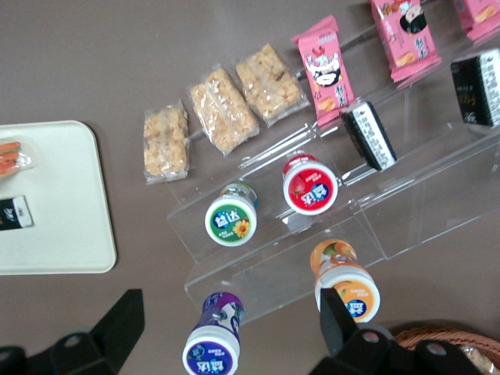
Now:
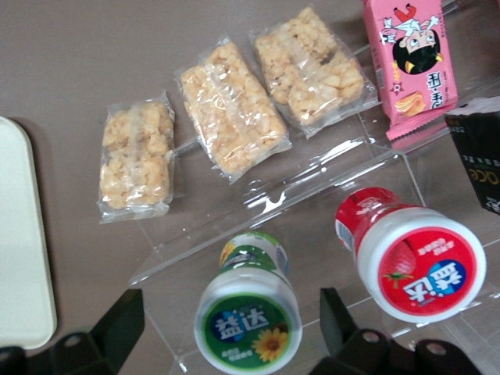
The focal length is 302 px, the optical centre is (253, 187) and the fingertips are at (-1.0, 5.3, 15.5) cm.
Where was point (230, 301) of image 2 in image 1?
[221, 208]
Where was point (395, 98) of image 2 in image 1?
[317, 101]
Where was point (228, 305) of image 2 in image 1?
[220, 209]
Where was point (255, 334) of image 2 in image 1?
[234, 224]
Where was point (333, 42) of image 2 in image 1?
[282, 67]
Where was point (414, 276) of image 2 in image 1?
[305, 191]
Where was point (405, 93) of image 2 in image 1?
[322, 98]
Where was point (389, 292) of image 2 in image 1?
[294, 200]
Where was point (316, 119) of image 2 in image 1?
[273, 115]
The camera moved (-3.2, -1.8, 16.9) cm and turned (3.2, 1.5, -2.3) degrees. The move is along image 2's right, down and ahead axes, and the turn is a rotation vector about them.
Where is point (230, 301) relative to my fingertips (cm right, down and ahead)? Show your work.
Match in image 1: (221, 208)
Lens distortion: small
Without the rotation = (221, 208) rotated by (-3.2, -1.5, 2.3) degrees = (212, 224)
Shift in y = 224 - 301 = -77 px
Pixels from centre = 224 - 187 = 37 px
Depth = (focal length * move down - pixels from centre * move ahead) / shift = (302 * (-1.8) - 37 * 16.9) / (-77) = (-543.6 - 625.3) / (-77) = -1168.9 / (-77) = 15.2 cm
Right of the camera = (x - centre x) * depth / focal length = (230 - 253) * 15.2 / 302 = -1.2 cm
Down from the camera = (y - centre y) * depth / focal length = (301 - 187) * 15.2 / 302 = 5.7 cm
Offset = (right, down, depth) - fingertips = (-1.2, 5.7, 15.2) - (-1.0, 5.3, 15.5) = (-0.2, 0.4, -0.3) cm
Between the fingers? yes
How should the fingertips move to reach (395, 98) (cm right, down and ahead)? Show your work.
Match in image 1: (317, 101)
Lens distortion: small
Without the rotation = (317, 101) rotated by (-3.2, -1.5, 2.3) degrees = (311, 122)
Shift in x = 311 - 395 = -84 px
Pixels from centre = 311 - 253 = 58 px
Depth = (focal length * move right - pixels from centre * move ahead) / shift = (302 * (-3.2) - 58 * 16.9) / (-84) = (-966.4 - 980.2) / (-84) = -1946.6 / (-84) = 23.2 cm
Right of the camera = (x - centre x) * depth / focal length = (395 - 253) * 23.2 / 302 = 10.9 cm
Down from the camera = (y - centre y) * depth / focal length = (98 - 187) * 23.2 / 302 = -6.8 cm
Offset = (right, down, depth) - fingertips = (10.9, -6.8, 23.2) - (-1.0, 5.3, 15.5) = (11.9, -12.1, 7.7) cm
Between the fingers? no
